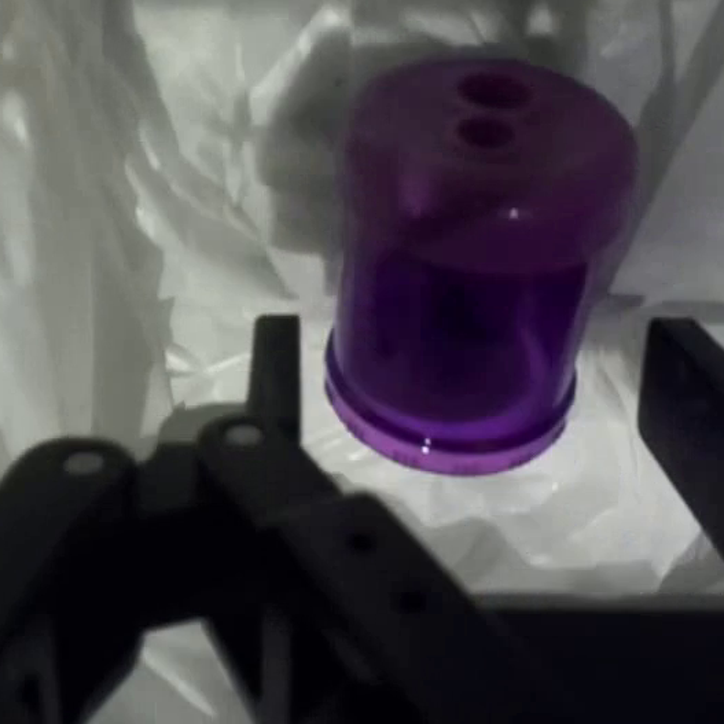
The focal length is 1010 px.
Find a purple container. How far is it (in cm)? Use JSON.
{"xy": [487, 144], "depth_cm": 15.2}
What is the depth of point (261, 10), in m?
0.168
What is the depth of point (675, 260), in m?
0.183
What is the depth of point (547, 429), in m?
0.177
